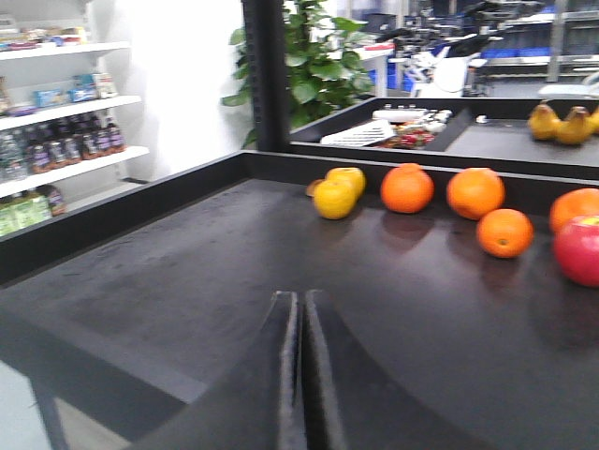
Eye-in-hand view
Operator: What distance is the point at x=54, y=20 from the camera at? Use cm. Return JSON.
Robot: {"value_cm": 266.5}
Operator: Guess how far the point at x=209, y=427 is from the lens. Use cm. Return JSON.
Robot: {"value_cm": 6.2}
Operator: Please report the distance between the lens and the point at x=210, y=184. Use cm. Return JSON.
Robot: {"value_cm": 112.4}
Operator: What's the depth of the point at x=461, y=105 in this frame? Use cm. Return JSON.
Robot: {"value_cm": 166.3}
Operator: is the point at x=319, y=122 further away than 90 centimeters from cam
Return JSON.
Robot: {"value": true}
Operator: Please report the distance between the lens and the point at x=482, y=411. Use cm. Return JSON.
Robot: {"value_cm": 44.9}
